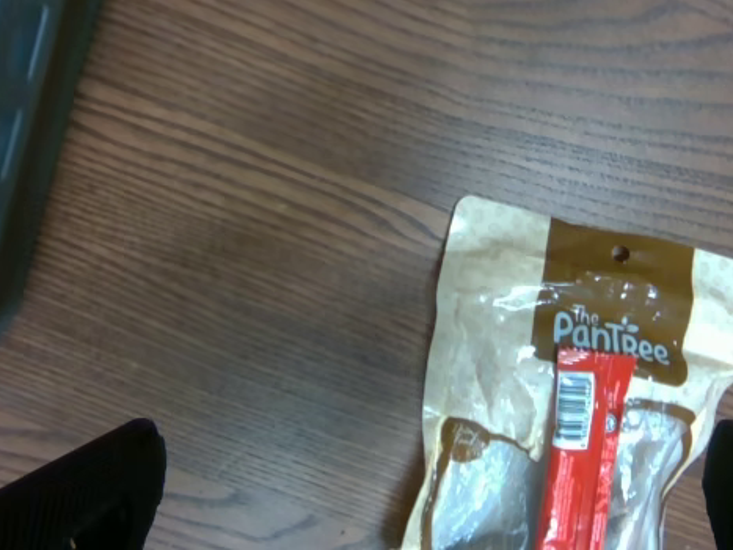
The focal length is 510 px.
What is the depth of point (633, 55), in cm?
22.7
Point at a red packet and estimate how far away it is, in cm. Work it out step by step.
Location: (594, 374)
Edges: (552, 448), (616, 455)
Size in pixels = sqrt((616 - 552)^2 + (455 - 448)^2) = 64 px
True size: about 2.8 cm
Depth = focal length * true size / size in pixels = 510 * 2.8 / 64 = 22.3 cm
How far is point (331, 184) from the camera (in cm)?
23.0
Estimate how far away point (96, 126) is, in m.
0.224
